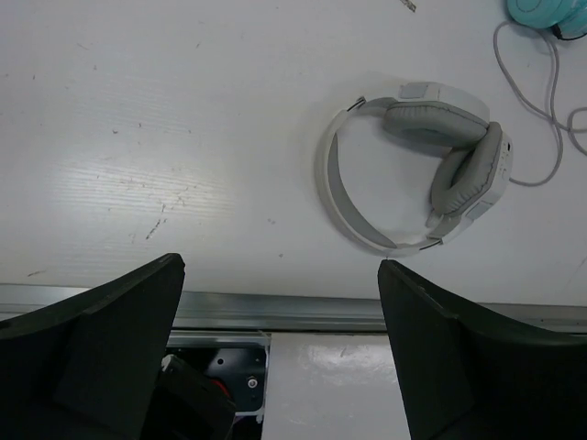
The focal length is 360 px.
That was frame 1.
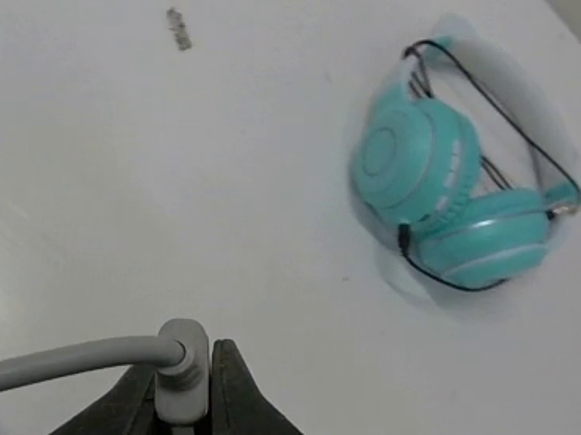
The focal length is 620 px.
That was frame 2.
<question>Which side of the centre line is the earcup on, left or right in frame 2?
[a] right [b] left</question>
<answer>a</answer>
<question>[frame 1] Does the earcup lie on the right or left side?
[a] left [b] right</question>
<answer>b</answer>
